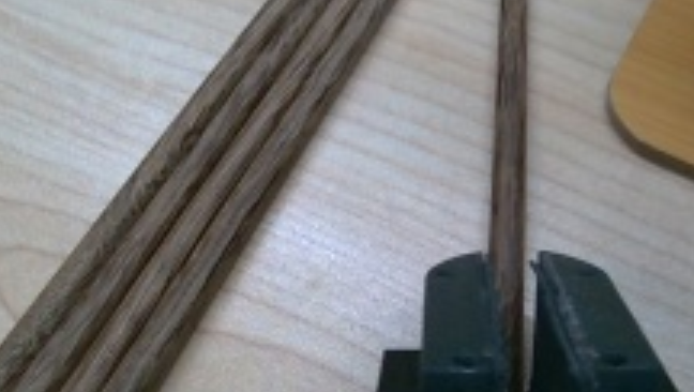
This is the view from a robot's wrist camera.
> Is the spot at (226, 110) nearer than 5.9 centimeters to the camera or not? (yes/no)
No
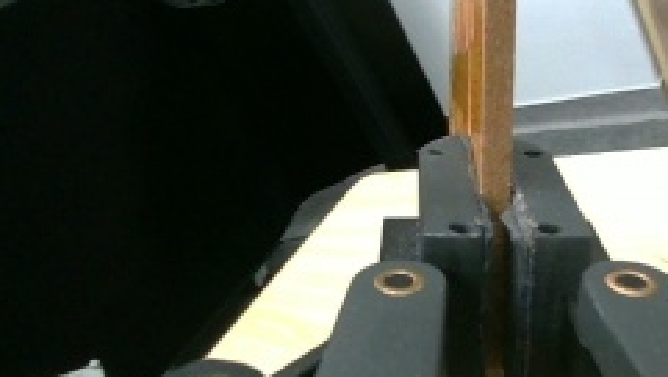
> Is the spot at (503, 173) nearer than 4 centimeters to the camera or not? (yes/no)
No
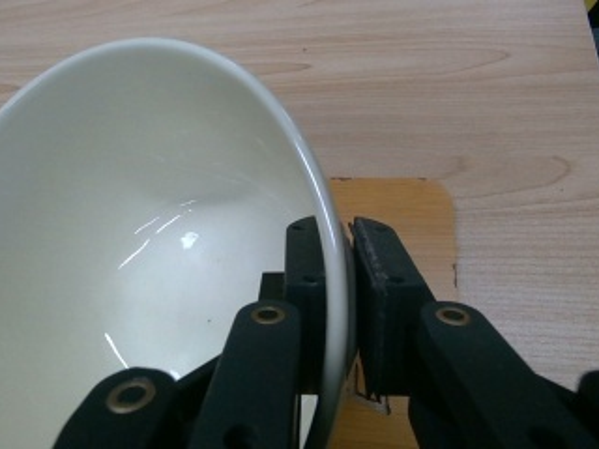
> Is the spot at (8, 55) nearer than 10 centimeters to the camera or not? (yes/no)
No
